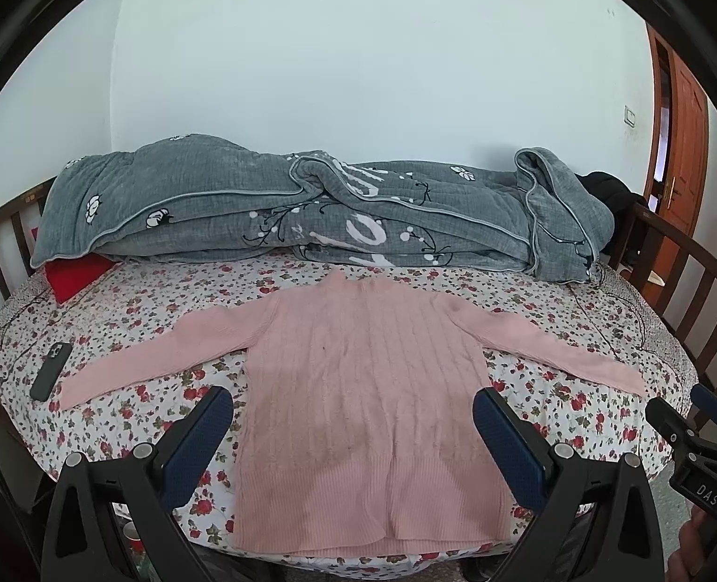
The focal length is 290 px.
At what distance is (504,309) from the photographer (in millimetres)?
552

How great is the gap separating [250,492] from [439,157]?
1.024 m

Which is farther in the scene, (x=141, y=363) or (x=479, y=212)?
(x=479, y=212)

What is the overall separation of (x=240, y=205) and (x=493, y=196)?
2.179 feet

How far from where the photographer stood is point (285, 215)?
2.094 feet

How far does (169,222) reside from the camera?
56.4 cm

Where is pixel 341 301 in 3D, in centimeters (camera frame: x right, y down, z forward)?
(-3.2, 2.0, 54.2)

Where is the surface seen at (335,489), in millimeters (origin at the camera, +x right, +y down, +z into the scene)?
(-24, 212, 256)

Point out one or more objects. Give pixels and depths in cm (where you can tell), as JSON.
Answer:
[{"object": "bunched grey quilt", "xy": [311, 215], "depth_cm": 63.8}, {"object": "dark phone", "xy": [51, 370]}, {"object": "floral bed sheet", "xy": [123, 422], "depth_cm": 27.0}, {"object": "red cloth", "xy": [77, 272]}, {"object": "pink knitted sweater", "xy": [358, 380], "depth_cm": 37.1}]

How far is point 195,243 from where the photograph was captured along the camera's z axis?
617 millimetres

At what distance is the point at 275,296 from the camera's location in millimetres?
540

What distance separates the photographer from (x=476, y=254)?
0.701 metres

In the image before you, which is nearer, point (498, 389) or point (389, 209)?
point (498, 389)

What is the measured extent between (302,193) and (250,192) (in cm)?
12.5

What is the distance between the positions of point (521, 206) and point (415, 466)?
0.716m

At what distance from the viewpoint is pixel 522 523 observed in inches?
8.76

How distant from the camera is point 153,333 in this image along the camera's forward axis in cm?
43.2
